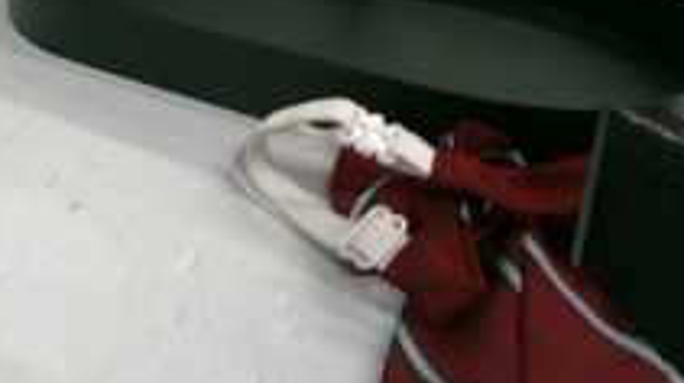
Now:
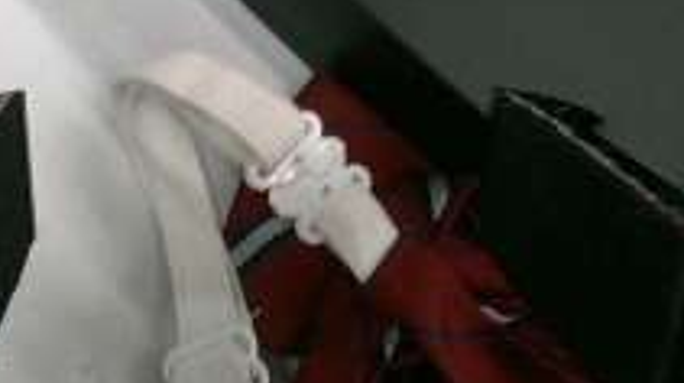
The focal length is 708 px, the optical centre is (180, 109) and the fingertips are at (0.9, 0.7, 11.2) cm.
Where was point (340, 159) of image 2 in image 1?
[383, 122]
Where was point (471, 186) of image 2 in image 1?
[462, 131]
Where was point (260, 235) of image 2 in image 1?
[361, 202]
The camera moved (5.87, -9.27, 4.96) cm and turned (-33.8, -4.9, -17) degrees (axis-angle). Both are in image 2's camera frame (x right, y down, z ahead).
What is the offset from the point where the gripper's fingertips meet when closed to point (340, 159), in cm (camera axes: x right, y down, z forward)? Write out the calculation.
Same point in image 1: (383, 122)
Lens distortion: small
With the camera's turn undone = (383, 122) rotated by (33.8, 4.9, 17) degrees = (544, -257)
Shift in y = -257 - 159 = -416 px
Pixels from centre = -257 - 109 = -366 px
Depth = (focal length × move down - pixels from centre × move ahead) / shift = (708 × (-9.27) - (-366) × 4.96) / (-416) = (-6563.16 - (-1815.36)) / (-416) = -4747.8 / (-416) = 11.4 cm
Right of the camera = (x - centre x) × depth / focal length = (340 - 180) × 11.4 / 708 = 2.6 cm
Down from the camera = (y - centre y) × depth / focal length = (159 - 109) × 11.4 / 708 = 0.8 cm
From the fingertips = (right, down, depth) - fingertips = (2.6, 0.8, 11.4) - (0.9, 0.7, 11.2) = (1.7, 0.1, 0.2) cm
Is that point where the fingertips would close? yes
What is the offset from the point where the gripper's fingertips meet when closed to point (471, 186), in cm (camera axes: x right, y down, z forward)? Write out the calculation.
Same point in image 1: (462, 131)
Lens distortion: small
With the camera's turn undone = (462, 131) rotated by (33.8, 4.9, 17) degrees = (627, -218)
Shift in y = -218 - 186 = -404 px
Pixels from centre = -218 - 109 = -327 px
Depth = (focal length × move down - pixels from centre × move ahead) / shift = (708 × (-9.27) - (-327) × 4.96) / (-404) = (-6563.16 - (-1621.92)) / (-404) = -4941.24 / (-404) = 12.2 cm
Right of the camera = (x - centre x) × depth / focal length = (471 - 180) × 12.2 / 708 = 5.0 cm
Down from the camera = (y - centre y) × depth / focal length = (186 - 109) × 12.2 / 708 = 1.3 cm
From the fingertips = (right, down, depth) - fingertips = (5.0, 1.3, 12.2) - (0.9, 0.7, 11.2) = (4.1, 0.6, 1.0) cm
Is that point where the fingertips would close? maybe
